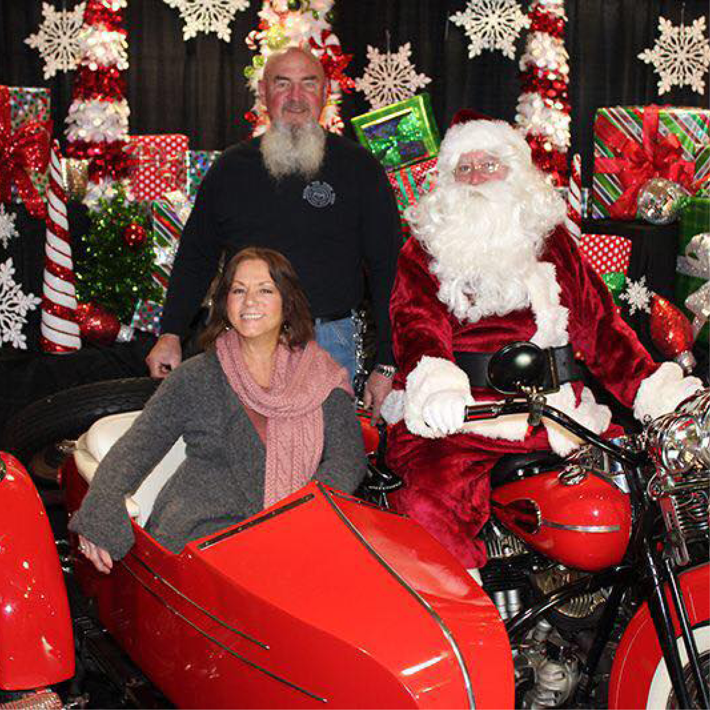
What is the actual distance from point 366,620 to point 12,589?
1.11 metres

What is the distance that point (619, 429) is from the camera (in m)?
3.03

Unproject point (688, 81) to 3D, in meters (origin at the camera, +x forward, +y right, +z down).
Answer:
(9.44, 3.24, -2.65)

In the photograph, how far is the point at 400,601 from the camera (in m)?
1.99

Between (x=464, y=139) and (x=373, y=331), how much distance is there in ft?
5.88

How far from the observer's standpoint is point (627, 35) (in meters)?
9.40

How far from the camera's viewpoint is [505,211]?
3.17 m

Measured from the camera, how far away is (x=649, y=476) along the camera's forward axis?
7.41ft

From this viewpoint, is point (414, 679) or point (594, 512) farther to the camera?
point (594, 512)

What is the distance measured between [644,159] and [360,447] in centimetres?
621

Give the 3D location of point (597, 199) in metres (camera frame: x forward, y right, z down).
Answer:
(8.54, 2.13, -1.37)

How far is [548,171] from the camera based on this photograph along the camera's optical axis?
854 centimetres

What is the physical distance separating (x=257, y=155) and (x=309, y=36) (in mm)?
3942

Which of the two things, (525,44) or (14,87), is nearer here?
(14,87)

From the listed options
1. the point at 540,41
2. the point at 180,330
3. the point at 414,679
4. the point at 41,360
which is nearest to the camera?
the point at 414,679

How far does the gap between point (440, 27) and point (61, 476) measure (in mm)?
6995

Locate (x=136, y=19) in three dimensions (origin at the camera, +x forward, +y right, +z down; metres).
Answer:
(8.31, -1.86, -2.86)

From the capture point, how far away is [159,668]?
255 cm

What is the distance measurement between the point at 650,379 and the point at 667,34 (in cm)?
758

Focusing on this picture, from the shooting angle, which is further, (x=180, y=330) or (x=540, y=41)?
(x=540, y=41)

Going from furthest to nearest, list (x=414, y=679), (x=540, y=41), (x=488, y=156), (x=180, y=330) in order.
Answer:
(x=540, y=41), (x=180, y=330), (x=488, y=156), (x=414, y=679)

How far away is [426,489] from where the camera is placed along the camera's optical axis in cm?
278

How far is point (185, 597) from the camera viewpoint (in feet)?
7.61
